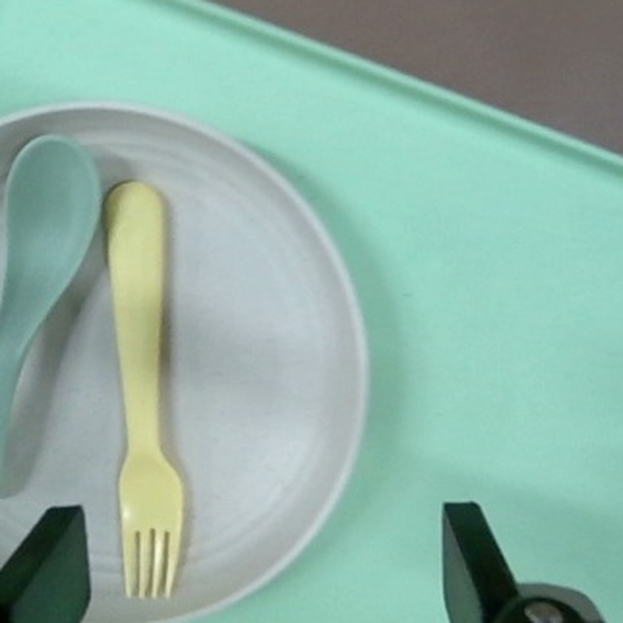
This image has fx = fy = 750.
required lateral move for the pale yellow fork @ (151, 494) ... Left
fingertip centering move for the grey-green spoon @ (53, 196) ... Left: 3.3 in / up: 2.7 in
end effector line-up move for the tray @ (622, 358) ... Right: 5.1 in / up: 0.3 in
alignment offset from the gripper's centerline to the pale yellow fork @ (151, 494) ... Left: 2.0 in / down: 1.9 in
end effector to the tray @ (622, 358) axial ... 4.8 in
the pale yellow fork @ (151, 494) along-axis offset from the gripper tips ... 4.9 in
